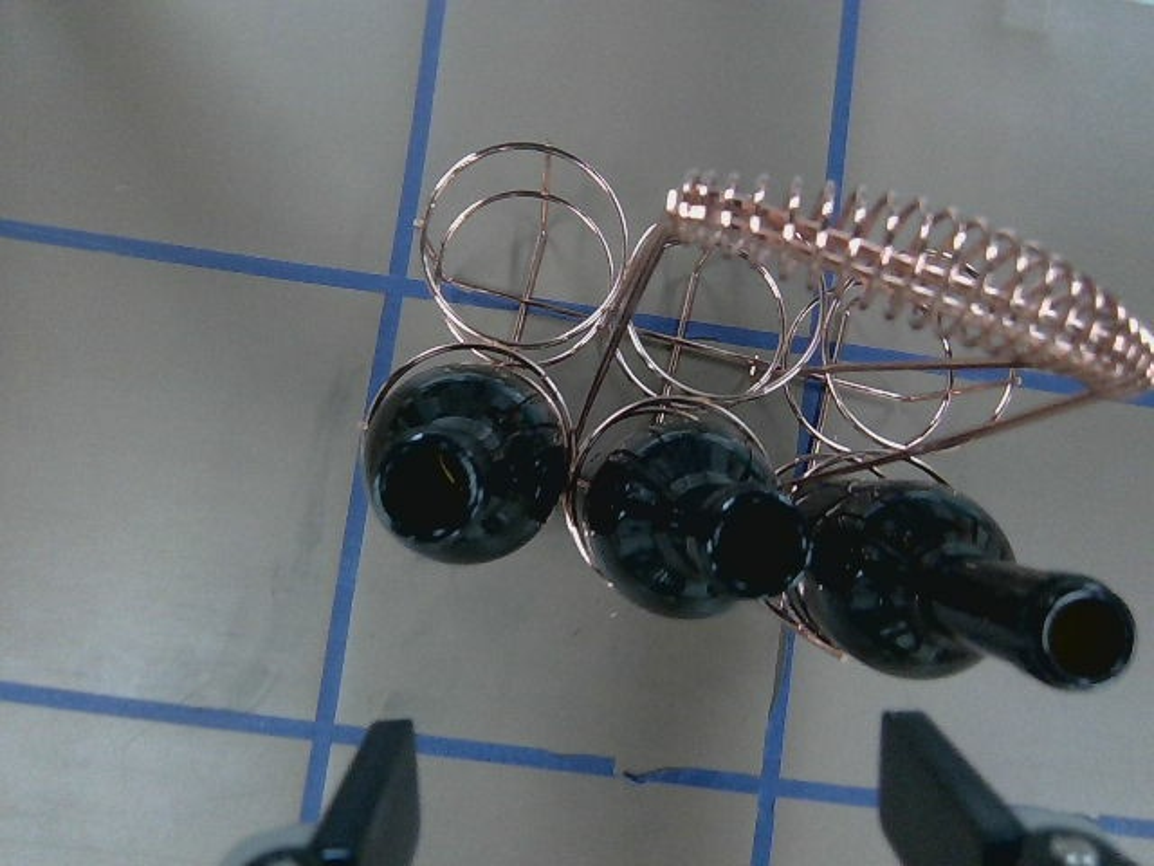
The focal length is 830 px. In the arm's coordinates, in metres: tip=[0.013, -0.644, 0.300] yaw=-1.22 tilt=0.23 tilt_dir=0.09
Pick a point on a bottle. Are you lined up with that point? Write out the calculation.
Bottle: at (915, 585)
Going straight down, the gripper lands at: (574, 614)
Error right in the picture ≈ 0.105 m
Error up in the picture ≈ 0.021 m
Picture right, in the arm's axes = (cos(yaw), sin(yaw)) = (cos(-1.22), sin(-1.22)) = (0.344, -0.939)
Picture up, in the arm's axes = (-sin(yaw), cos(yaw)) = (0.939, 0.344)
Move = error right × picture right + error up × picture up = 0.105 × (0.344, -0.939) + 0.021 × (0.939, 0.344) = (0.056, -0.091) m
New position = tip + move = (0.013, -0.644) + (0.056, -0.091) = (0.069, -0.735) m
Length of the move = √(0.056² + (-0.091)²) = 0.107 m
Lined up (within 0.02 m)? 0.107 ≥ 0.02, so no
